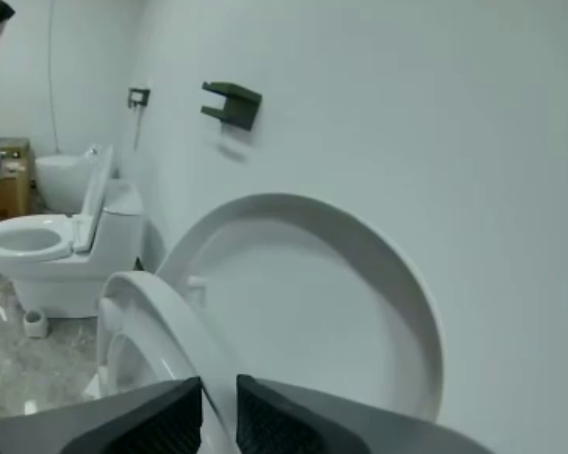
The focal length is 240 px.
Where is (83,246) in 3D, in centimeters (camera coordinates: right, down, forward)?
(-78.0, 5.5, 71.9)

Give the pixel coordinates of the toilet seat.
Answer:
(146,326)

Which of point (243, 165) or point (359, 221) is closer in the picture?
point (359, 221)

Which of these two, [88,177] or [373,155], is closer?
[373,155]

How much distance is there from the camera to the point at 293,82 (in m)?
0.516

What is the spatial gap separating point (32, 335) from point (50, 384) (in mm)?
266

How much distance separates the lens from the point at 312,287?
216 mm

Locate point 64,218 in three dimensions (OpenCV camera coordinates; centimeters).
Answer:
(-101.5, -8.0, 82.2)

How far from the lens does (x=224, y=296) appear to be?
267 millimetres

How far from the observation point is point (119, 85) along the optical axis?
1.773 metres

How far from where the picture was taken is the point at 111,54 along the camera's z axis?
1.611 metres

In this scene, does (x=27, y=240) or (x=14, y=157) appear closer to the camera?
(x=27, y=240)

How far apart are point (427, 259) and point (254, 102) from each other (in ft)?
1.704

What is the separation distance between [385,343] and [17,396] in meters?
1.141

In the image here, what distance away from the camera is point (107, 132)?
6.149ft

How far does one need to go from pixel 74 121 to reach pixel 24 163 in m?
0.797

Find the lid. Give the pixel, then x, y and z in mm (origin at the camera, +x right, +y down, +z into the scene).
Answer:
(348,312), at (56, 69, 194)

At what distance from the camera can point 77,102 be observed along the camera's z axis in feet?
5.220

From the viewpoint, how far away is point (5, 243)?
0.542 m
